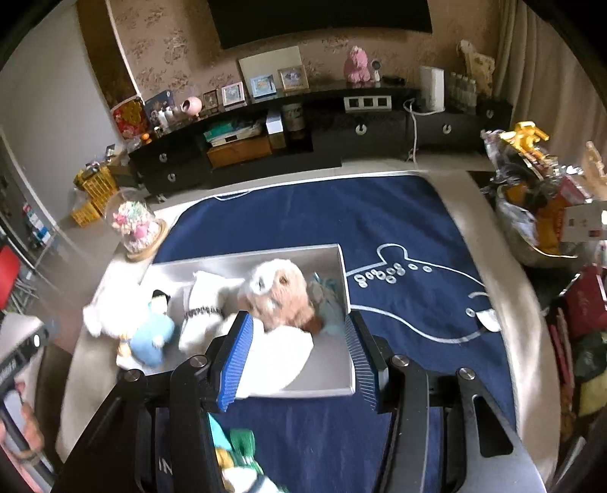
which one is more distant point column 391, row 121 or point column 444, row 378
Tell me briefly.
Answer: Point column 391, row 121, by depth.
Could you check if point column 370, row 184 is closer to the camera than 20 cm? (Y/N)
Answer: N
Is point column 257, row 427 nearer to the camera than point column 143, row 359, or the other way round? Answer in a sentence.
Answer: It's point column 257, row 427.
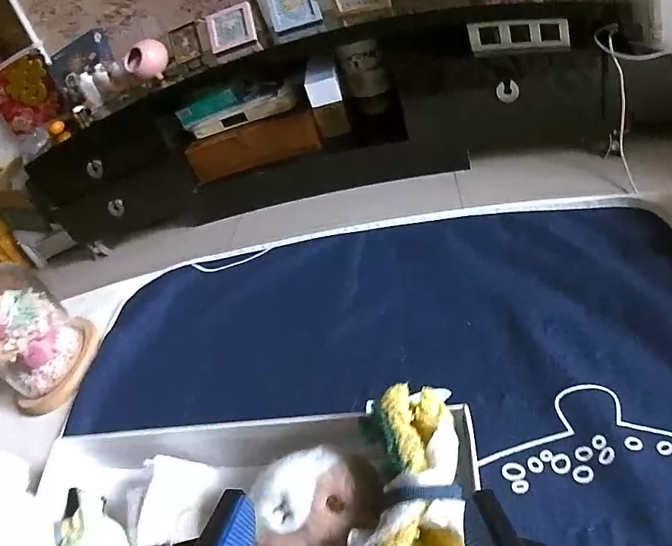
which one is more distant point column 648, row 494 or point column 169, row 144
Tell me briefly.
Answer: Point column 169, row 144, by depth.
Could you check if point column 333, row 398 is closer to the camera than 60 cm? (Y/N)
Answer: Y
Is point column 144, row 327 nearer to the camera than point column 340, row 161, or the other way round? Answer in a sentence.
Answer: It's point column 144, row 327.
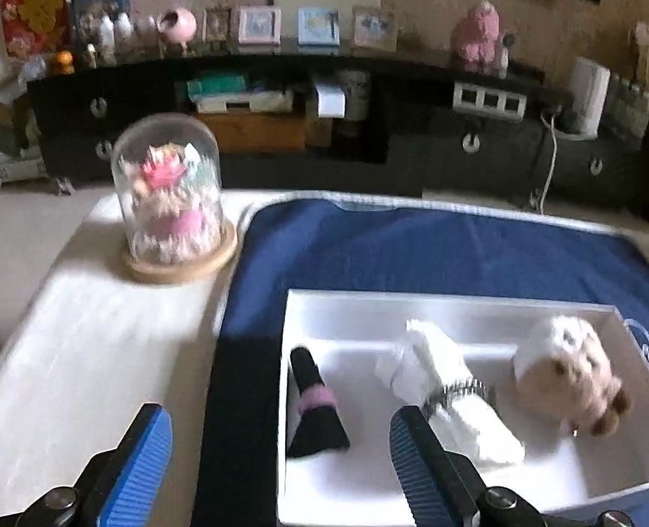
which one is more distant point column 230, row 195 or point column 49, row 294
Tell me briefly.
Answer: Point column 230, row 195, by depth.
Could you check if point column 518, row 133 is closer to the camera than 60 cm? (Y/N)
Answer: N
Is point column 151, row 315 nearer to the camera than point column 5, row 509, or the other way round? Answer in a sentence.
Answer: It's point column 5, row 509.
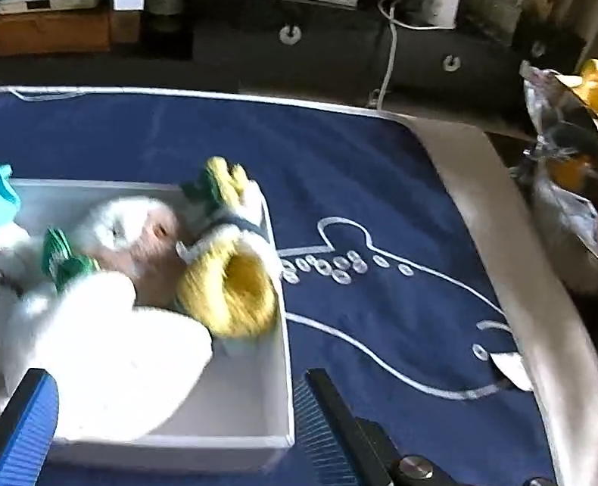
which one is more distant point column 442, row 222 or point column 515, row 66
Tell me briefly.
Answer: Point column 515, row 66, by depth.
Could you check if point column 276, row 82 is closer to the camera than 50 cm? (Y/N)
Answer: N
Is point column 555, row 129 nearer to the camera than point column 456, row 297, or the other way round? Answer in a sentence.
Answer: It's point column 456, row 297.
